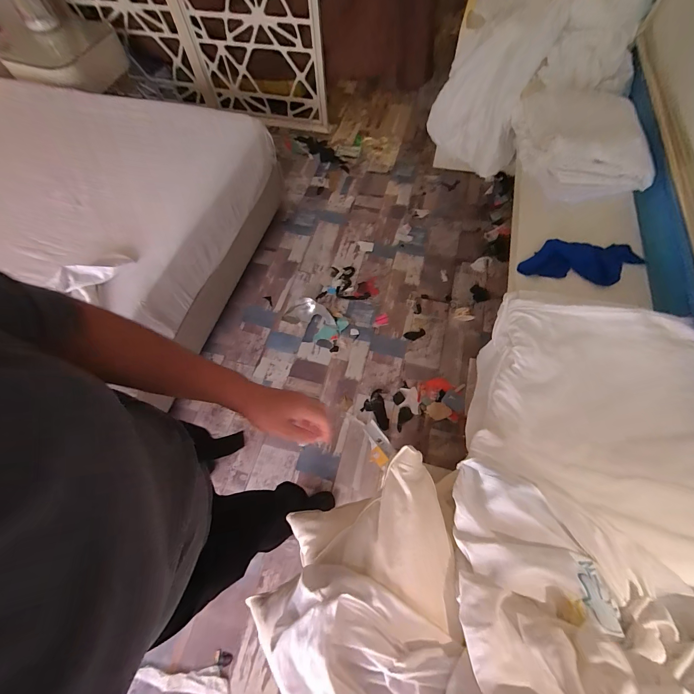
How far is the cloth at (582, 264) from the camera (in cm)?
72.3
